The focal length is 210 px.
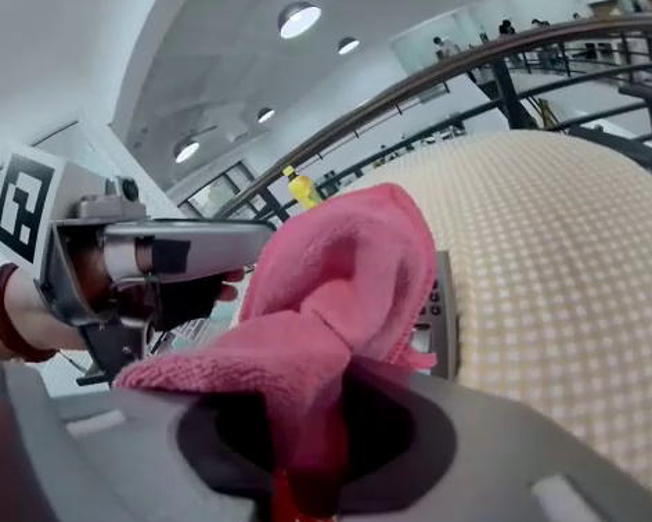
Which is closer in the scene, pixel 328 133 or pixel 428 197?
pixel 428 197

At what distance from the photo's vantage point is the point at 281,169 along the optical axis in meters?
1.158

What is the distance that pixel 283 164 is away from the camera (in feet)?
3.703

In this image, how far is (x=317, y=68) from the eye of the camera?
475.9 centimetres

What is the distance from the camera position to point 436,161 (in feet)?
1.818

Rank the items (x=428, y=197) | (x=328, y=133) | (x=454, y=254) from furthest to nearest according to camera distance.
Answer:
(x=328, y=133) → (x=428, y=197) → (x=454, y=254)

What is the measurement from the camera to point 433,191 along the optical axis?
0.458 m

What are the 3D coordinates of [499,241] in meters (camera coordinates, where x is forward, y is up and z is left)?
(0.270, 0.027, -0.268)

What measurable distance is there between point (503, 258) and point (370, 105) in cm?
86.2

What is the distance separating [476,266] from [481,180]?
0.245 meters

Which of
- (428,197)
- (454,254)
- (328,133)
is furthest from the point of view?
(328,133)

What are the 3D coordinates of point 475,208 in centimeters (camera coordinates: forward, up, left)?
(34.4, 9.8, -28.7)

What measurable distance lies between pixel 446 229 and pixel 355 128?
2.536 ft

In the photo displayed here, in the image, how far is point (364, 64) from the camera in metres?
4.781

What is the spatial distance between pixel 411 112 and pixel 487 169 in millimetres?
7343

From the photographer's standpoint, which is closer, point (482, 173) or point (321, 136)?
point (482, 173)

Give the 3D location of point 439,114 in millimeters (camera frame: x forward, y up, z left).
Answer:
(5214, 4548, -3585)

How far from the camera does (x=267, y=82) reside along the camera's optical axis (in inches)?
196.00

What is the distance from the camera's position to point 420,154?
2.168 feet

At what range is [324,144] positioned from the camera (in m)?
0.982

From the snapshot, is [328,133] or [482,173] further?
[328,133]

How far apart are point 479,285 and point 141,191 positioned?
2.167m

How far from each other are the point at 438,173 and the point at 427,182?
0.044 metres
